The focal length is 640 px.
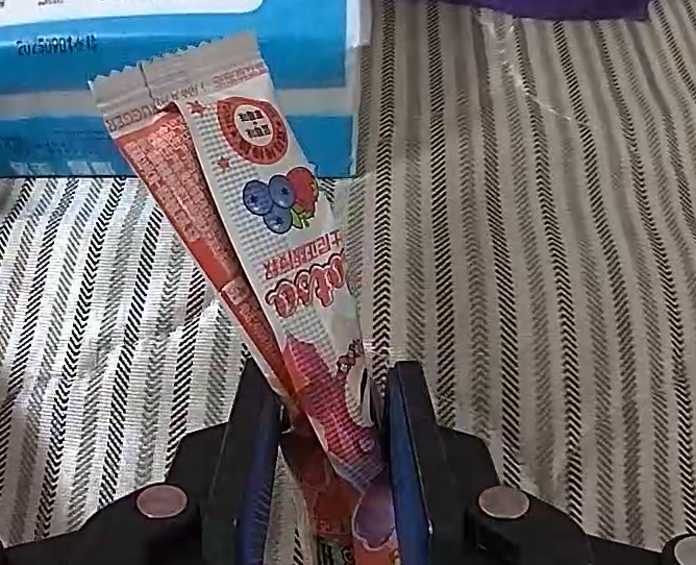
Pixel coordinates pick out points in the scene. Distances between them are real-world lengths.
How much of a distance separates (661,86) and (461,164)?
0.09 meters

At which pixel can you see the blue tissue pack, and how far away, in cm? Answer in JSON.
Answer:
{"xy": [113, 7], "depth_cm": 13.6}

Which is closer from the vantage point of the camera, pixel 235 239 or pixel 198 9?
pixel 235 239

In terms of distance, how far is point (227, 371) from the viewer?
15.7 centimetres

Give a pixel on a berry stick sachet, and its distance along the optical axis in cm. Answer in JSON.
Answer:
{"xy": [258, 226], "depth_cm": 11.0}

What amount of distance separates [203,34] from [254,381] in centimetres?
7.8

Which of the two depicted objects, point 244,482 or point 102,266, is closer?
point 244,482

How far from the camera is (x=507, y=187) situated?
0.18 metres

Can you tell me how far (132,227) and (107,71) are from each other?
0.157 feet

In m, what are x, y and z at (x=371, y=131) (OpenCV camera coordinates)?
(0.007, -0.045, 0.191)

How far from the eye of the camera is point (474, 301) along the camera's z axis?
6.51 inches

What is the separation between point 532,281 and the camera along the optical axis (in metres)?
0.17

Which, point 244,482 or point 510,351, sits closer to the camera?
point 244,482

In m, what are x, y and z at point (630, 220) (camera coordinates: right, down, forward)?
(0.084, -0.017, 0.178)

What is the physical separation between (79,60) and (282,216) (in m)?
0.07

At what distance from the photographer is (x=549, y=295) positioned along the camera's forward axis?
0.545 feet

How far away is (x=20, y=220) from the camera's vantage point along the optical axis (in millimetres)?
176

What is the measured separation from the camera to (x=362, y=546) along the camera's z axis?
4.23 inches

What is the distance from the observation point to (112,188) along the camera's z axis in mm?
184
